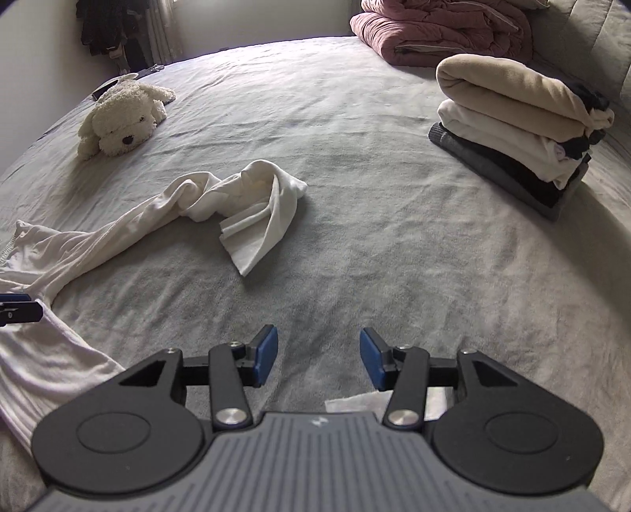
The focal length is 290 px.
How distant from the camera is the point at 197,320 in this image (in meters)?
0.205

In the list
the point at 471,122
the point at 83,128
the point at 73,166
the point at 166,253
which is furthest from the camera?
the point at 73,166

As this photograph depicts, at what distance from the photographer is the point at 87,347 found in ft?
0.609

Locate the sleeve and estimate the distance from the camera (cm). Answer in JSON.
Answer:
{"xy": [252, 205], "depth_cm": 26.4}

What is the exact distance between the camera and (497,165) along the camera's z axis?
283 millimetres

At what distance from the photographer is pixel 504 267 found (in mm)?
217

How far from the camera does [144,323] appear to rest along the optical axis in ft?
0.672

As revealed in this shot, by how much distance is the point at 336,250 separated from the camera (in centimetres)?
23.9

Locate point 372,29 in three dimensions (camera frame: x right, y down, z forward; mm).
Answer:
(177, -743, 710)

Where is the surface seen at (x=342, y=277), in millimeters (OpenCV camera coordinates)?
(19, 12, 219)

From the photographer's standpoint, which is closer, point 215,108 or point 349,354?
point 349,354

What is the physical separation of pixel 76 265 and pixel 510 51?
114.1 cm

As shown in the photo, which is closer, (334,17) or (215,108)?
(215,108)

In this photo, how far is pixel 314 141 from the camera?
1.184 ft

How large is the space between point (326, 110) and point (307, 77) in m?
0.241

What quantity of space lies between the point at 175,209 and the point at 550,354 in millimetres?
365

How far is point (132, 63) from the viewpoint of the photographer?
1.742 meters

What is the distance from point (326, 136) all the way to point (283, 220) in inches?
7.28
